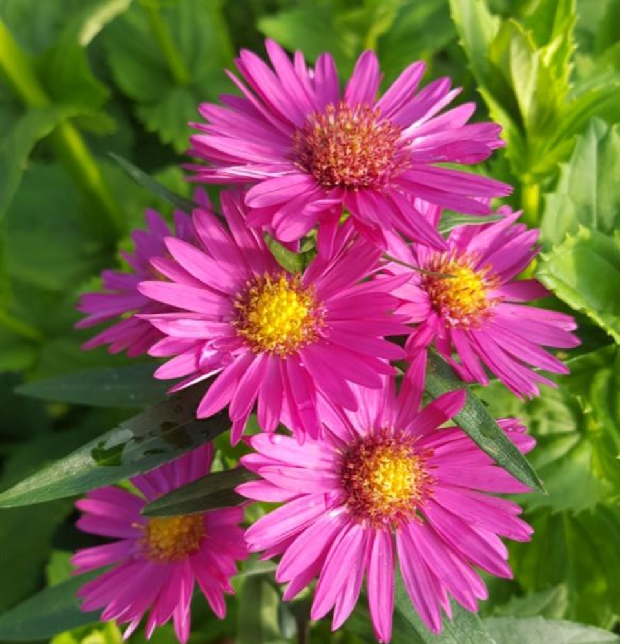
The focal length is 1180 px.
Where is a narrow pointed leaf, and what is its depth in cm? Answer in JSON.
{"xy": [102, 387], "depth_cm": 15.7}
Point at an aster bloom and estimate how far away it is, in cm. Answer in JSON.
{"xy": [344, 145], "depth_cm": 14.1}
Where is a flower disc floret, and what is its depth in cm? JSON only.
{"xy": [348, 146], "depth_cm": 14.1}
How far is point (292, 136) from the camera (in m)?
0.145
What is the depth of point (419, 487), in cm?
14.2
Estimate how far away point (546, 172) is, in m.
0.175
